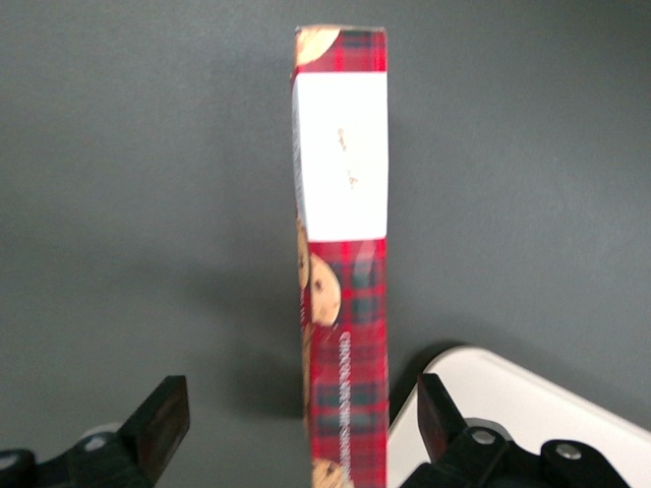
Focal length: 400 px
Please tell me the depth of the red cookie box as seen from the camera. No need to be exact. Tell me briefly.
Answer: Roughly 0.18 m from the viewpoint.
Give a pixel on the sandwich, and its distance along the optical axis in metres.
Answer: There isn't a sandwich in this view.
